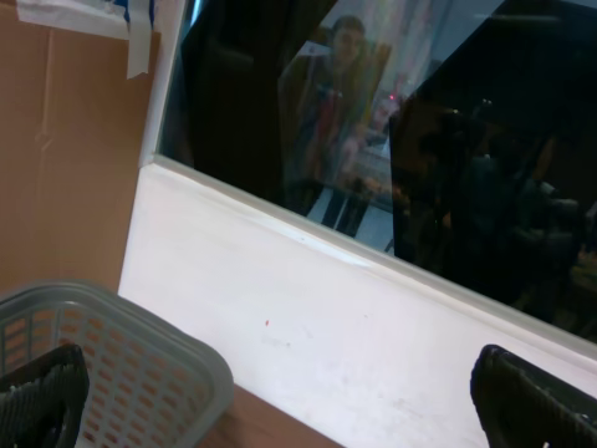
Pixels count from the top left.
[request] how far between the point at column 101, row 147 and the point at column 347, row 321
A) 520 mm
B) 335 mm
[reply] A) 520 mm
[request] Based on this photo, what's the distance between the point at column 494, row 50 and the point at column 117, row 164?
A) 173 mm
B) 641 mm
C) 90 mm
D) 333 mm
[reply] B) 641 mm
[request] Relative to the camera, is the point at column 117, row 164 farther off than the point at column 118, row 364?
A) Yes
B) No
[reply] A) Yes
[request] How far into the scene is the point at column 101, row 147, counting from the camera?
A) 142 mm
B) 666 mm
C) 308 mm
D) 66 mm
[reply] B) 666 mm
